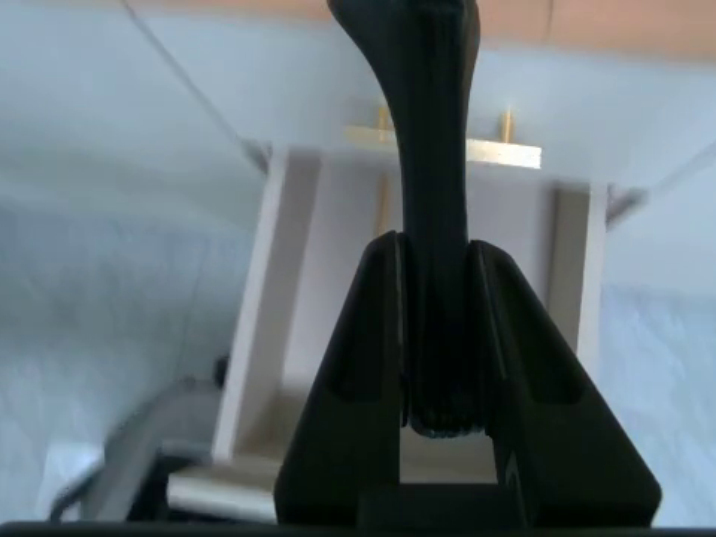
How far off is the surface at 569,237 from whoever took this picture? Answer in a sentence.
I'd estimate 0.553m.
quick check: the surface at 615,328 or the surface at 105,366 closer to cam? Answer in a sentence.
The nearer one is the surface at 615,328.
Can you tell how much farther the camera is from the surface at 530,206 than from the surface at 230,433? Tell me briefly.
Roughly 0.152m farther from the camera.
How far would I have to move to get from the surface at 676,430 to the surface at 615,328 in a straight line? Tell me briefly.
Around 0.235m, point to point.
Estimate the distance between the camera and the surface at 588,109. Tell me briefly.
Looks like 0.350m.
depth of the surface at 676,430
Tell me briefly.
Depth: 0.926m.
